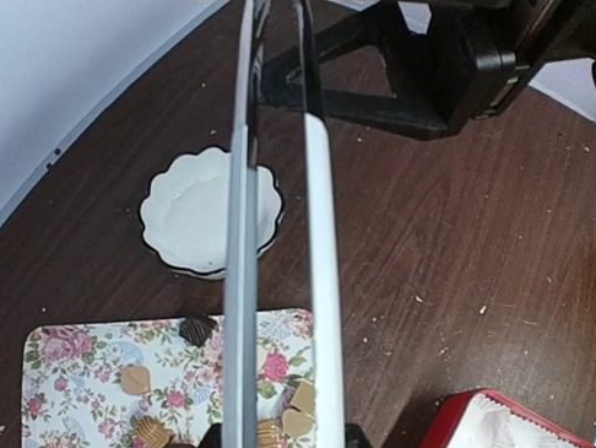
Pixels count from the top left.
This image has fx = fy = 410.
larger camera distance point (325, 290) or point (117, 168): point (117, 168)
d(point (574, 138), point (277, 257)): 446 mm
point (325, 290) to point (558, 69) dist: 643 mm
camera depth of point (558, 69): 519 mm
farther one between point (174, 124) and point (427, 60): point (174, 124)
